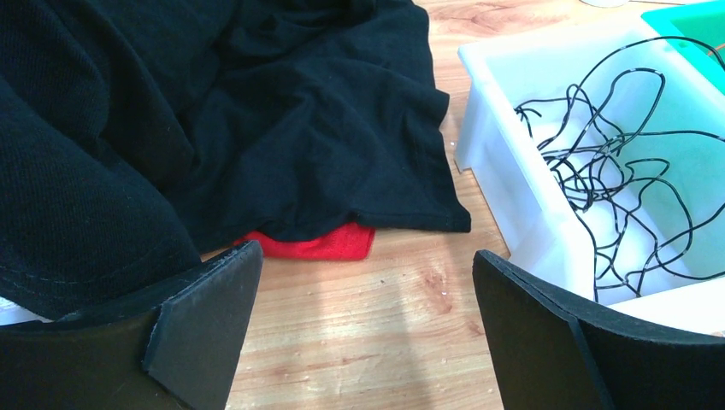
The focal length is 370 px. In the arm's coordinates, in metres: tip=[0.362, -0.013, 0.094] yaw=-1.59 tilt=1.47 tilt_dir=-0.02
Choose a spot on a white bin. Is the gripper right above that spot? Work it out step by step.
White bin: pixel (504, 171)
Where the gripper would land: (377, 318)
Gap right in the picture ≈ 0.075 m
Gap up in the picture ≈ 0.068 m
Picture right, in the arm's axes = (cos(yaw), sin(yaw)) = (cos(-1.59), sin(-1.59)) = (-0.019, -1.000)
Picture up, in the arm's axes = (-sin(yaw), cos(yaw)) = (1.000, -0.019)
Move = gap right · picture right + gap up · picture up = 0.075 · (-0.019, -1.000) + 0.068 · (1.000, -0.019) = (0.067, -0.076) m
Target = tip + move = (0.362, -0.013) + (0.067, -0.076) = (0.429, -0.089) m
Distance to move = √(0.067² + (-0.076)²) = 0.101 m
Lined up (within 0.02 m)? 0.101 ≥ 0.02, so no
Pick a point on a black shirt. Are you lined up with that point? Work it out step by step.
Black shirt: pixel (256, 128)
Where the gripper would land: (377, 318)
Gap right in the picture ≈ -0.083 m
Gap up in the picture ≈ 0.121 m
Picture right, in the arm's axes = (cos(yaw), sin(yaw)) = (cos(-1.59), sin(-1.59)) = (-0.019, -1.000)
Picture up, in the arm's axes = (-sin(yaw), cos(yaw)) = (1.000, -0.019)
Move = gap right · picture right + gap up · picture up = -0.083 · (-0.019, -1.000) + 0.121 · (1.000, -0.019) = (0.123, 0.081) m
Target = tip + move = (0.362, -0.013) + (0.123, 0.081) = (0.485, 0.068) m
Distance to move = √(0.123² + 0.081²) = 0.147 m
Lined up (within 0.02 m)? 0.147 ≥ 0.02, so no
